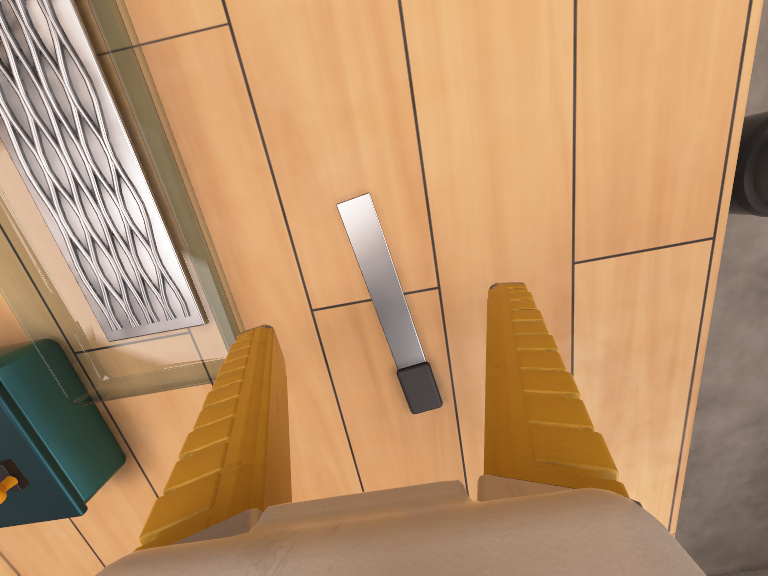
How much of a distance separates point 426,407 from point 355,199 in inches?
8.33

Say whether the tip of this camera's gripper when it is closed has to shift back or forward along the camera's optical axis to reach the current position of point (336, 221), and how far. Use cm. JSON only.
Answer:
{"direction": "forward", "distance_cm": 7.5}

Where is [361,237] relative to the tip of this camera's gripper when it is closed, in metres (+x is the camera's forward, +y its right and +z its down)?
(0.076, -0.018, -0.065)

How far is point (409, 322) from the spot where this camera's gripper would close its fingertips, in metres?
0.104

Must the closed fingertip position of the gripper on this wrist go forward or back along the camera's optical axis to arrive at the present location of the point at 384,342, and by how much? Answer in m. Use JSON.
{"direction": "forward", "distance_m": 0.110}

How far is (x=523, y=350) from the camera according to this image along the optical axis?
0.093 metres

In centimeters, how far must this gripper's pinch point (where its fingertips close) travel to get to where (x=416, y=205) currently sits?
11.9

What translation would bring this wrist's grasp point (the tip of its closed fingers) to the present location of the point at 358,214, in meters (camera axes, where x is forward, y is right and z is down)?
(0.071, -0.021, -0.083)

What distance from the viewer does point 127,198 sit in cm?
22.9

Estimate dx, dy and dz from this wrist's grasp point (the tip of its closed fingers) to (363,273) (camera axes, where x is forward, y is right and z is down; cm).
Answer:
(8.6, -1.7, -3.5)

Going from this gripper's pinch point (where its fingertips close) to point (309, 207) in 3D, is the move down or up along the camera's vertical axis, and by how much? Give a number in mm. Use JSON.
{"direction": "up", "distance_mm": 90}

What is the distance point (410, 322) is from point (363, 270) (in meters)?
0.066

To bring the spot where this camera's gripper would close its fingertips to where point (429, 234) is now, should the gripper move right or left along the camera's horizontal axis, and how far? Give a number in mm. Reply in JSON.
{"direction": "right", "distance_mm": 40}

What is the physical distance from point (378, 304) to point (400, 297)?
0.021 meters

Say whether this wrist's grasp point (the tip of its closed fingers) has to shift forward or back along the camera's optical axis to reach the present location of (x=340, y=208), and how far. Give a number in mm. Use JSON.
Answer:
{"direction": "forward", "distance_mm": 69}

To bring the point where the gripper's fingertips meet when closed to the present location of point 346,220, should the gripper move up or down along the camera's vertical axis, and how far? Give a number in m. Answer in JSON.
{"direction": "up", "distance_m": 0.079}

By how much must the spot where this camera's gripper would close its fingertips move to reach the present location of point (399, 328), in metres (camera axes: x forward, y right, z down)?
(0.102, 0.015, 0.016)

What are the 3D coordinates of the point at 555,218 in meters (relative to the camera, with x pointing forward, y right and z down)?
(0.242, 0.145, -0.059)

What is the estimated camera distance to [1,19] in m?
0.192

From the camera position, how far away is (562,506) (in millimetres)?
39
